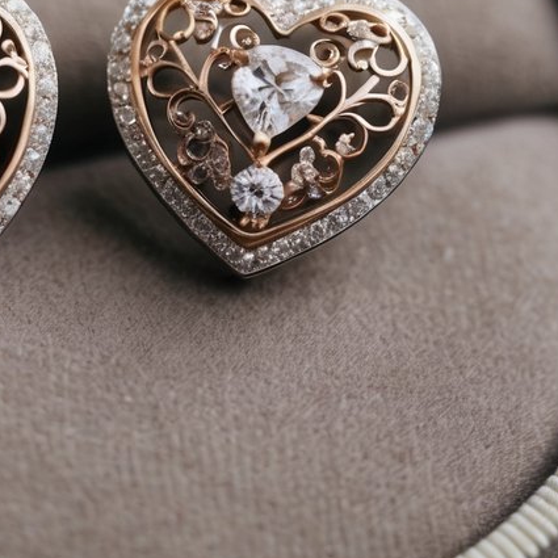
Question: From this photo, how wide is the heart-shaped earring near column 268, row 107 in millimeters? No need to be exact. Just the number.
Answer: 15

